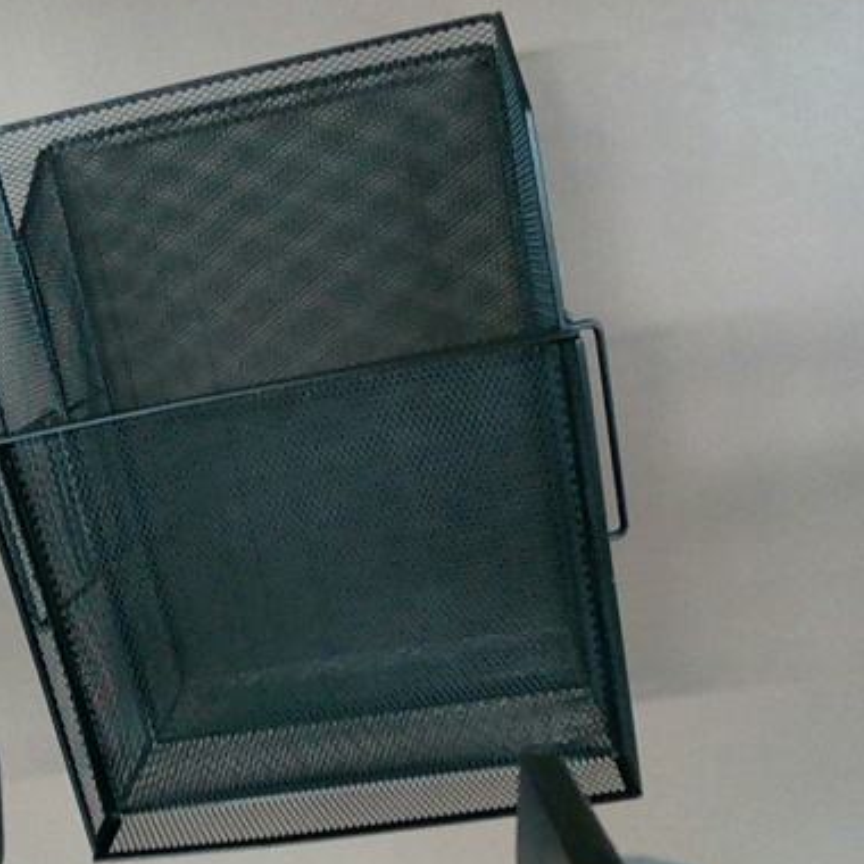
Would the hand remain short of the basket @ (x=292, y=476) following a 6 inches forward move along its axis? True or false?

True

